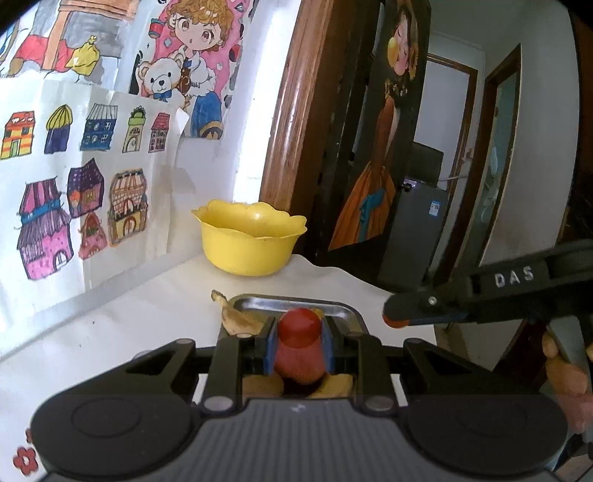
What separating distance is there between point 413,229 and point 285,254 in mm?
1470

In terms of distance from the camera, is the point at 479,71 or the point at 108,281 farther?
the point at 479,71

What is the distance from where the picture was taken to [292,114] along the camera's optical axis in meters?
0.519

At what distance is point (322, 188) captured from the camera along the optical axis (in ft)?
2.538

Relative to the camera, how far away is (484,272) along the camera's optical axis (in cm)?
11.9

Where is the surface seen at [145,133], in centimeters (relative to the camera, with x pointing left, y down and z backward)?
(21.7, -17.4, -31.3)

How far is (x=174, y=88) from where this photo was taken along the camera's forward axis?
1.070 feet

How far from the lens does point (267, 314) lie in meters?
0.394

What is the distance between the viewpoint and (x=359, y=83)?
70.7 centimetres

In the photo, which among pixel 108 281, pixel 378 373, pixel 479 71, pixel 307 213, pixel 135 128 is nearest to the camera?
pixel 378 373

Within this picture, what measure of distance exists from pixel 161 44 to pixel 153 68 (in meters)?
0.039

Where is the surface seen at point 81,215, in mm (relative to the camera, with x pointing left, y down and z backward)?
(263, -50, -251)

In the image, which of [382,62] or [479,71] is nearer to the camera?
[382,62]

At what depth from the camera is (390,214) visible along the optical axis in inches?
55.37

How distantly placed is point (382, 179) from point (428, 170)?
1109 millimetres

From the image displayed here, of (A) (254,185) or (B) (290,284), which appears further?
(A) (254,185)

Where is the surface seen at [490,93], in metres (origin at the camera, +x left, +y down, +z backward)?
(-1.549, -1.336, -1.527)

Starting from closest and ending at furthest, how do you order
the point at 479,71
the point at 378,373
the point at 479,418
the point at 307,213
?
1. the point at 479,418
2. the point at 378,373
3. the point at 307,213
4. the point at 479,71

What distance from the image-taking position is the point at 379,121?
89.7cm

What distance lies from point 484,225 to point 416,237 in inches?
29.11

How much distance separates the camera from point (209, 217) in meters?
0.520

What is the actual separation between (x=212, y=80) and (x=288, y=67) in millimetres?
187

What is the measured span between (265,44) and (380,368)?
666 millimetres
